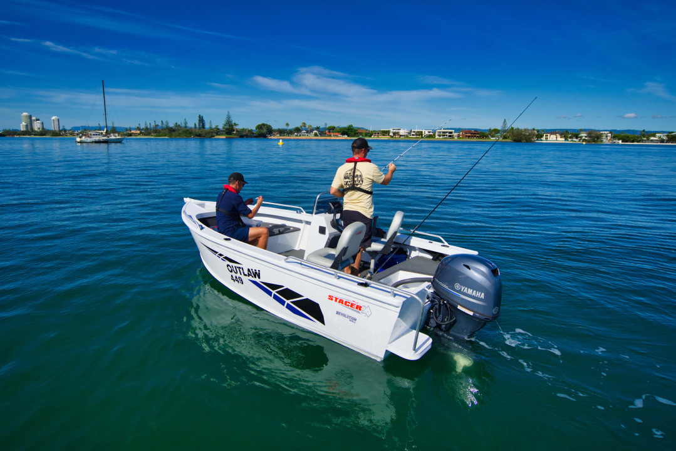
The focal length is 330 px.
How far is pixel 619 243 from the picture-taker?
27.0 ft

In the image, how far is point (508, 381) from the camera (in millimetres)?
3771

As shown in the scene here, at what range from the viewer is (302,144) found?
7344 cm

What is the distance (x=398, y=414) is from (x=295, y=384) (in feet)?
3.78

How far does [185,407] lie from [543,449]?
11.3ft

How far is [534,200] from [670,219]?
13.0 feet

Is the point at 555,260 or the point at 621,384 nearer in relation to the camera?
the point at 621,384

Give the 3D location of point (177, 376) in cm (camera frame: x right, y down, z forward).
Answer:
(-185, 174, 378)

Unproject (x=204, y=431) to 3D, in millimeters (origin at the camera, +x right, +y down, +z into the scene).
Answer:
(-1256, 1943, 3090)

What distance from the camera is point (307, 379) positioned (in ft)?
12.3

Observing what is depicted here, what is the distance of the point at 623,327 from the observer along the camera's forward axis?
15.7 feet

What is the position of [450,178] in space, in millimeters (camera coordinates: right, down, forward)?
(6630, -2744, 19297)

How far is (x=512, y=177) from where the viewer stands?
20.5 m

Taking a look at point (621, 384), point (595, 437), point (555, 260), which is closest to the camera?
point (595, 437)

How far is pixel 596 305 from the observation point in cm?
537

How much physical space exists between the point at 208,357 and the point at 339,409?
1818 mm

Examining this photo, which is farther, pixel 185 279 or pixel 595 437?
pixel 185 279

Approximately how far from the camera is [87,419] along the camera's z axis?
3227 mm

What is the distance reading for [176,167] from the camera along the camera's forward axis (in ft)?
75.5

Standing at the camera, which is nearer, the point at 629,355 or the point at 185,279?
the point at 629,355

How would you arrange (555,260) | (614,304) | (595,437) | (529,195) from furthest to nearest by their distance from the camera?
(529,195) > (555,260) > (614,304) > (595,437)

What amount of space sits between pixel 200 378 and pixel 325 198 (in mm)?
3196

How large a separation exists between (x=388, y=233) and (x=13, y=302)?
19.5 feet
